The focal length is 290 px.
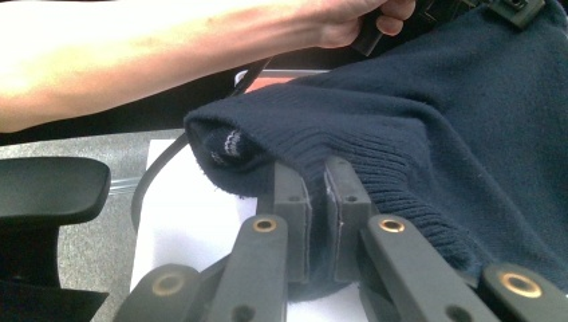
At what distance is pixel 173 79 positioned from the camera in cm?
22.2

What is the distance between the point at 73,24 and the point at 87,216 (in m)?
0.186

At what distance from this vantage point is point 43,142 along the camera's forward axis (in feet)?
4.650

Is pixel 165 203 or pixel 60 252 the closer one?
pixel 165 203

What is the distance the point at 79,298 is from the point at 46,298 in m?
0.037

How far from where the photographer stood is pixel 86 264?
981mm

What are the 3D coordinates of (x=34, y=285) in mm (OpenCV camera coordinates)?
(-308, 154, 357)

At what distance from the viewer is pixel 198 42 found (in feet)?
0.688

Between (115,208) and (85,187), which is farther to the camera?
(115,208)

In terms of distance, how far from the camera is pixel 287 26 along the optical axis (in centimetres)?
22.3

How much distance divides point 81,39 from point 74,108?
0.050m

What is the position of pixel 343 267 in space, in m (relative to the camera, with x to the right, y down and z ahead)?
(0.017, 0.030, 0.081)

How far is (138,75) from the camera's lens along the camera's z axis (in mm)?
209

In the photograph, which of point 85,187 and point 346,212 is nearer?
point 346,212

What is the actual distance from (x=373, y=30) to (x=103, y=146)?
1548 mm

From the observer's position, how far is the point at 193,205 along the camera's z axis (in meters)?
0.339

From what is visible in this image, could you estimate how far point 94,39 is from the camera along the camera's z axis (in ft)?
0.630
